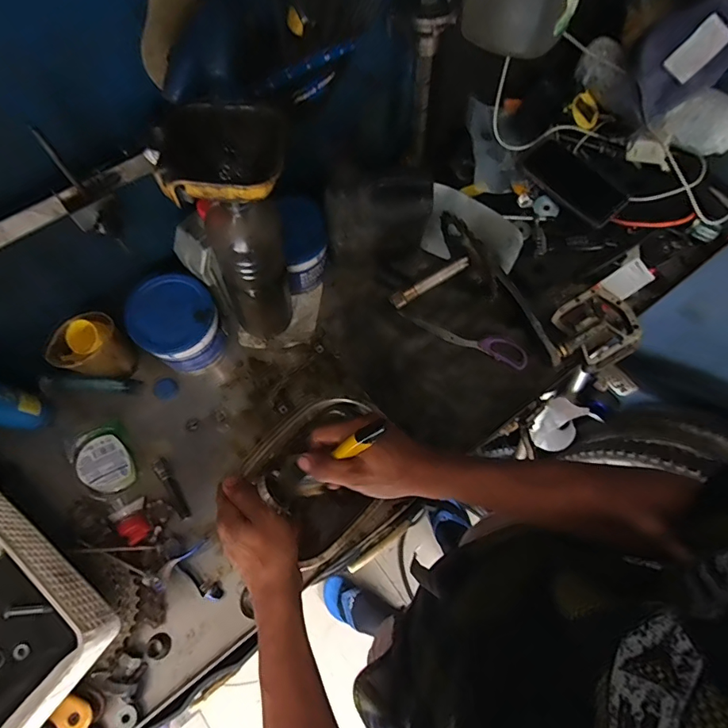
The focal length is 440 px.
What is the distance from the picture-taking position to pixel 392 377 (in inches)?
24.27

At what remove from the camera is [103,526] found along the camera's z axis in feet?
1.82

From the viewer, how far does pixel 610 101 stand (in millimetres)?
688

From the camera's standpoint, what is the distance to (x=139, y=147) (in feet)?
1.36

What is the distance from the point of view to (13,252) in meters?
0.46

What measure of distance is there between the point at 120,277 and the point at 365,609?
1.11m

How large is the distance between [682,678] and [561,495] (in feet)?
0.68

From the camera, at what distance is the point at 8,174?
42.6 centimetres

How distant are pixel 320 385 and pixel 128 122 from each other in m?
0.36

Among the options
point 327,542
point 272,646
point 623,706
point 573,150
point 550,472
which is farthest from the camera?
point 573,150

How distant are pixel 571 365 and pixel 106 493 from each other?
2.064ft

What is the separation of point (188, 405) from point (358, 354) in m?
0.24

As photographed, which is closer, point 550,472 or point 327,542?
point 550,472

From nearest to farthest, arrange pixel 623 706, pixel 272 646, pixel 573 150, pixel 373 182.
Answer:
pixel 623 706, pixel 272 646, pixel 373 182, pixel 573 150

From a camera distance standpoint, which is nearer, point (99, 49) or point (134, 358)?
point (99, 49)

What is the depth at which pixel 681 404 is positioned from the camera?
1.05 meters

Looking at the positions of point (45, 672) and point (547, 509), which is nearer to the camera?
point (547, 509)

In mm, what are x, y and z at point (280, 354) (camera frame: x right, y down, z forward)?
(-119, -13, 633)

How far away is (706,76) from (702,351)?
525 mm

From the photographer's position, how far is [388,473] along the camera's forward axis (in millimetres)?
421

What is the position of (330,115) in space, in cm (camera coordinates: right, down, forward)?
(-4.1, -30.0, 53.7)

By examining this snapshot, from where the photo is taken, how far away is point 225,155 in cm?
38.8

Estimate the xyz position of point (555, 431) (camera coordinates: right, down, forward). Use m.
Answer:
(0.478, 0.169, 1.110)
